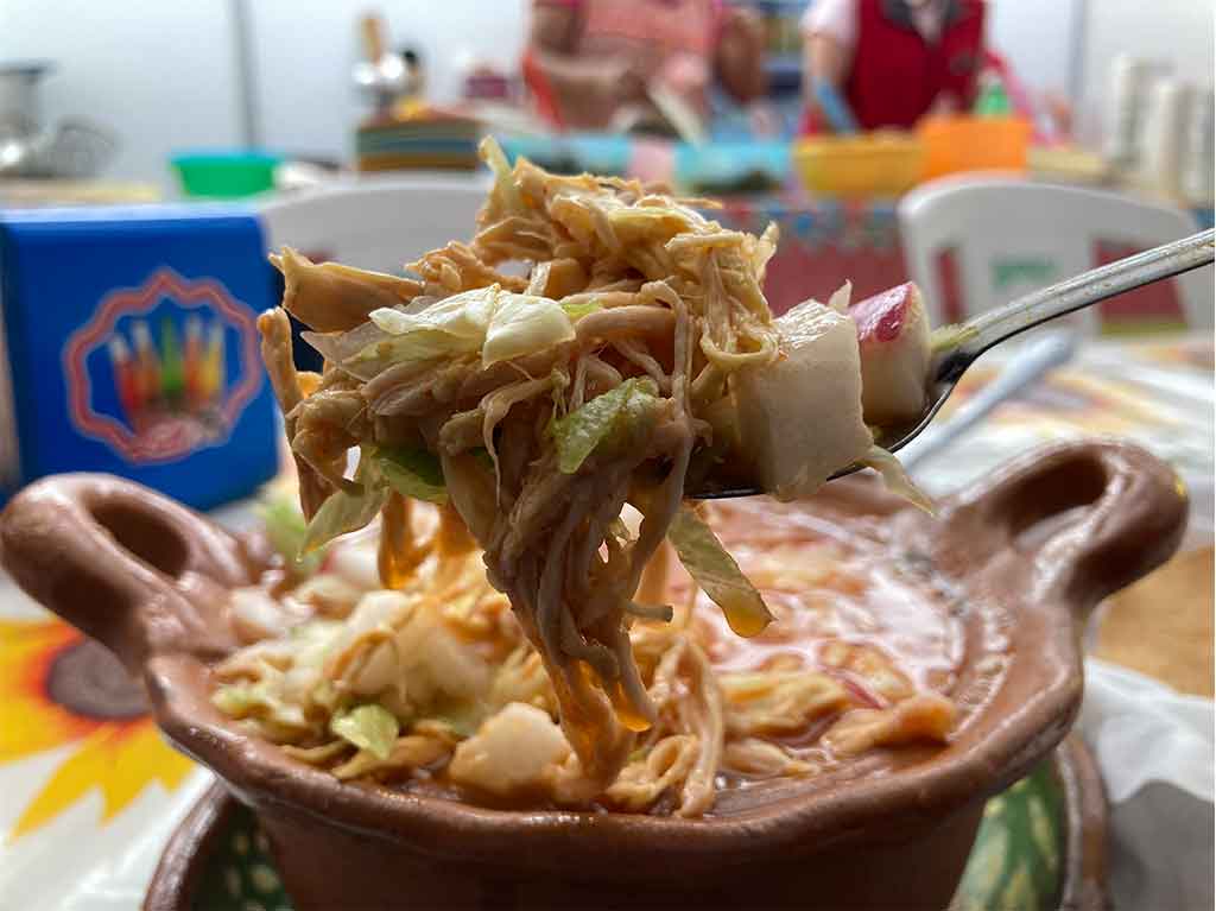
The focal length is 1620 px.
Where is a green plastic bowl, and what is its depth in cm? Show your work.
Location: (225, 172)
Edges: (178, 174), (273, 172)
Size in the image = sqrt((273 - 178)**2 + (174 - 172)**2) = 95 px
Physical size ~ 16.2 cm
Depth = focal length * physical size / size in the image = 1620 * 16.2 / 95 = 276.3 cm
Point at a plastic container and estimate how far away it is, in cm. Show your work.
Location: (859, 164)
Edges: (795, 165), (923, 162)
Size in the image = sqrt((923 - 795)**2 + (165 - 162)**2) = 128 px
Physical size ~ 19.7 cm
Depth = focal length * physical size / size in the image = 1620 * 19.7 / 128 = 249.3 cm
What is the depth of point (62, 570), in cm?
88.4
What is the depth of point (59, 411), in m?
1.21
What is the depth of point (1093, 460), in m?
0.97
